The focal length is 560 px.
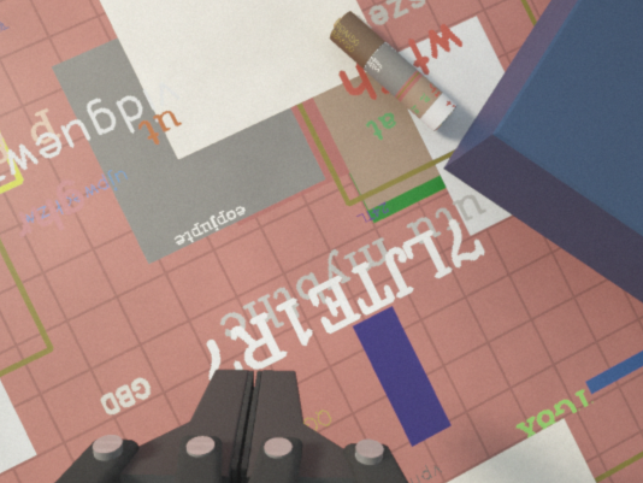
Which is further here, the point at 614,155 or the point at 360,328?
the point at 360,328

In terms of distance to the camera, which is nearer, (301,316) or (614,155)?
(614,155)

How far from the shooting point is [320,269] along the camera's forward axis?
17.6 cm

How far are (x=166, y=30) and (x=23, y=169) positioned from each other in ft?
0.200

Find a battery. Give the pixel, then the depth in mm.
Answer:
(391, 70), 172 mm

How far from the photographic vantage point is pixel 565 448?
7.01 inches

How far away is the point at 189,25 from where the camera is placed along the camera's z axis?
0.179 meters

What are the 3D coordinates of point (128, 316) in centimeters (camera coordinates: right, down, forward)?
(-5.8, 2.3, 17.0)

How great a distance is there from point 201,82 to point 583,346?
0.484 feet

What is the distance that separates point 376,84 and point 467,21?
0.037m

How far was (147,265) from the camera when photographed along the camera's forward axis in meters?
0.172

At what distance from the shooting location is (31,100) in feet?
0.567

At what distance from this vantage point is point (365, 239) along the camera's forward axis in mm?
178

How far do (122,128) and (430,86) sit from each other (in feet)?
0.312

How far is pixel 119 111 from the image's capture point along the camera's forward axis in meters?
0.175

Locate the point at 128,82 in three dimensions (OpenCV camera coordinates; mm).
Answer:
(-60, -49, 176)

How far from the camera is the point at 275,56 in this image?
18.0 centimetres
